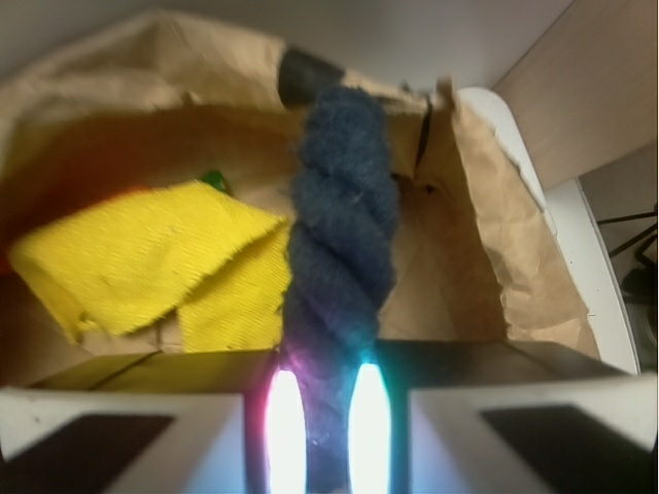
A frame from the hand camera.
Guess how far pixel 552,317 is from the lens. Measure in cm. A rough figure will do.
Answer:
I'd say 9 centimeters.
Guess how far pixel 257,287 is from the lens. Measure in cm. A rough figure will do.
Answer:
I'd say 18 centimeters.
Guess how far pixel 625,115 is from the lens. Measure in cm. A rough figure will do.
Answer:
I'd say 14 centimeters.
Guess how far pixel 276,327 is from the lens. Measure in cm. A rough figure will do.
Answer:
I'd say 18 centimeters.
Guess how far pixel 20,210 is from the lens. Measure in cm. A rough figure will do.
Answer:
I'd say 14 centimeters.
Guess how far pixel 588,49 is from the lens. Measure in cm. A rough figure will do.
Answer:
I'd say 14 centimeters.
